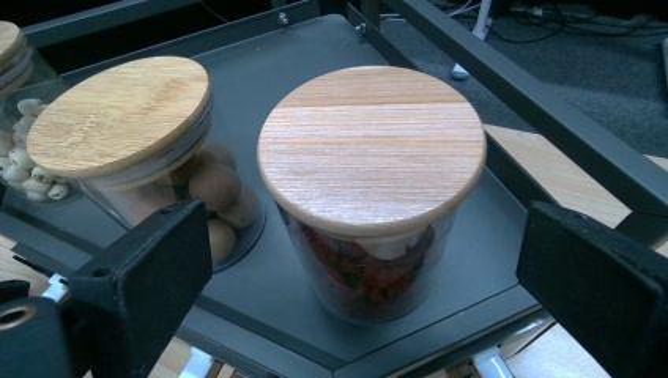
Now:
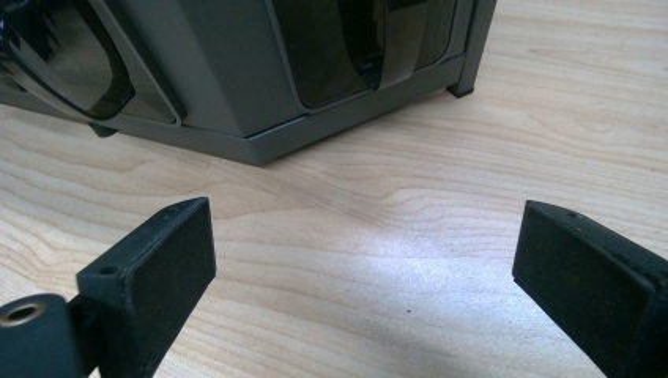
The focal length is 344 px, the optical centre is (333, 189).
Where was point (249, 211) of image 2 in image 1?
out of view
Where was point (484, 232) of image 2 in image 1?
out of view
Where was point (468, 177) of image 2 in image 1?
out of view
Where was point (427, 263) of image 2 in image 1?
out of view
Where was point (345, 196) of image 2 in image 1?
out of view
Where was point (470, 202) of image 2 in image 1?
out of view
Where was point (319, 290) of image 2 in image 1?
out of view
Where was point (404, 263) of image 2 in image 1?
out of view
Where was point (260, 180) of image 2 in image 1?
out of view
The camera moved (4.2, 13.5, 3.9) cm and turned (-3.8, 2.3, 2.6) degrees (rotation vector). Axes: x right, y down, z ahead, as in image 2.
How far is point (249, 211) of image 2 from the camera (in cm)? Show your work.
In image 1: out of view, so can't triangulate
Depth by eye ≈ 18.1 cm
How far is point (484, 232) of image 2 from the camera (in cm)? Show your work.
In image 1: out of view, so can't triangulate
Depth by eye ≈ 16.5 cm
